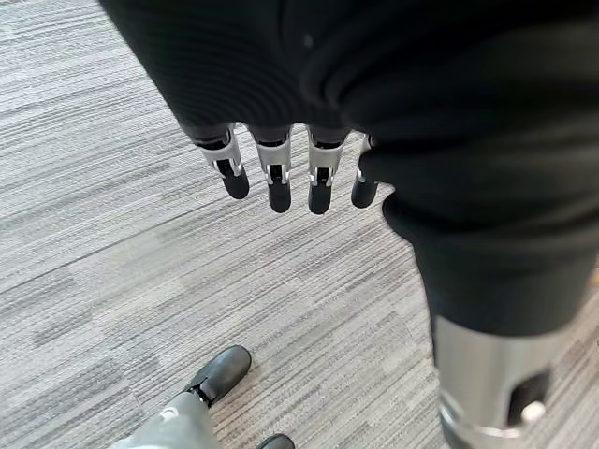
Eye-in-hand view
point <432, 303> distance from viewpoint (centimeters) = 8
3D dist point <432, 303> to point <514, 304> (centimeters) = 2
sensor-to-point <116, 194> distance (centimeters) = 56
